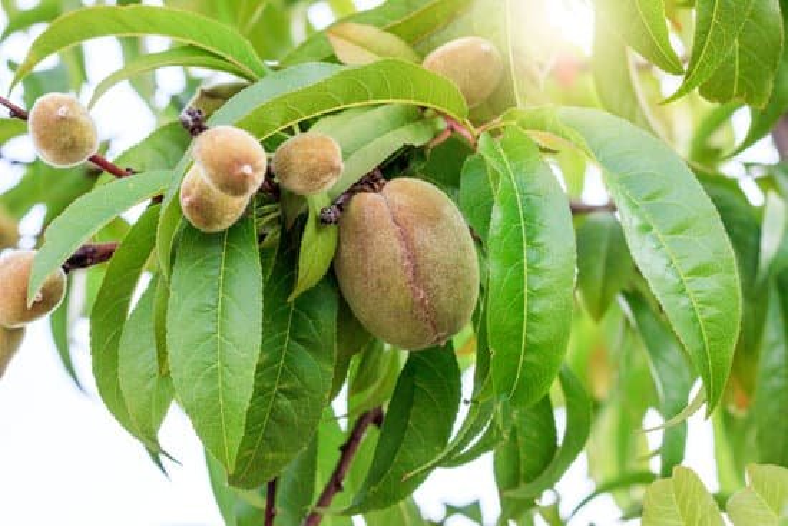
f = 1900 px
[request] Please report how much more distance separates the camera from the spot at pixel (742,357) than from the spot at pixel (505,317). [cm] Leave out the unit.
[reply] 25.1
[request] Find the distance between the green unripe peach near (407,264) and the camera. [cm] Leave out the unit.
[reply] 53.4
[request] camera to the spot at pixel (281,221) distance pls
[cm] Leave out the unit.
[reply] 55.3
[request] How distant is the green unripe peach near (407,264) from the spot at pixel (540,225)? [cm] Leave out the unit.
[reply] 4.3
[request] How far from the camera would you say the spot at pixel (540,225) is? [cm] Leave out the unit.
[reply] 51.1
[request] Using depth, how far is the spot at pixel (742,357) from the spot at pixel (281,221)? [cm] Leave out the unit.
[reply] 26.8
